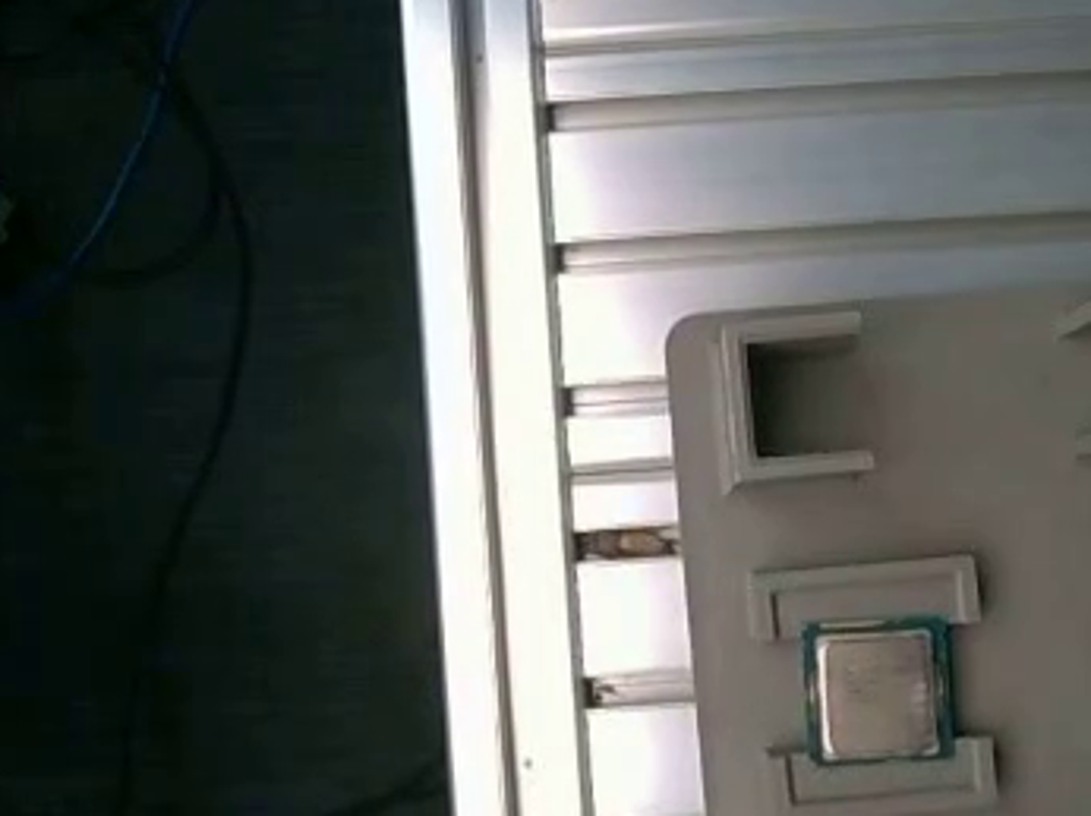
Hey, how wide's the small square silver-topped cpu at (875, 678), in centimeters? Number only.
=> 3.4
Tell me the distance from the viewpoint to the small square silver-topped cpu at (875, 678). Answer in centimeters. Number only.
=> 32.2
